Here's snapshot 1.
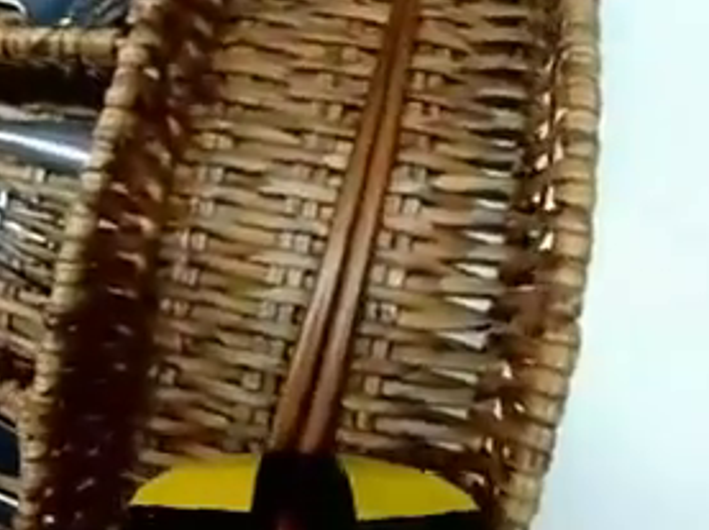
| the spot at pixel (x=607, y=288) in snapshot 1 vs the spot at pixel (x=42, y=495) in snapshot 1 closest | The spot at pixel (x=42, y=495) in snapshot 1 |
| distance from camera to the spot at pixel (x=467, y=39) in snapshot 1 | 13.8 cm |
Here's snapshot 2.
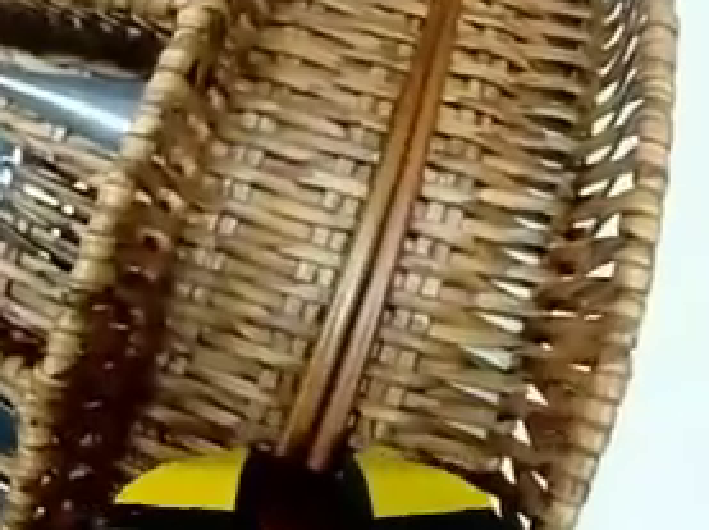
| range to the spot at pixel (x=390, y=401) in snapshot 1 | 13.0 cm |
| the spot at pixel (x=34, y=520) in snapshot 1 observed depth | 9.2 cm |
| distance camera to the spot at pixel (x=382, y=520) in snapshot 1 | 8.6 cm |
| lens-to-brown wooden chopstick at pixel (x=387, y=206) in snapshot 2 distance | 12.7 cm |
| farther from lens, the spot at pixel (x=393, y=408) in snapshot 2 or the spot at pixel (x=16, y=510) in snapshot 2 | The spot at pixel (x=393, y=408) in snapshot 2 |
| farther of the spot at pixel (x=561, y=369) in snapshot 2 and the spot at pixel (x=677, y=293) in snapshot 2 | The spot at pixel (x=677, y=293) in snapshot 2 |
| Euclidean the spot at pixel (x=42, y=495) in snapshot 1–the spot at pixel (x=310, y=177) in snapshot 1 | 10.0 cm |
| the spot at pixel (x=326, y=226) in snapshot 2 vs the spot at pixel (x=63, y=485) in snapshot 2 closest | The spot at pixel (x=63, y=485) in snapshot 2 |
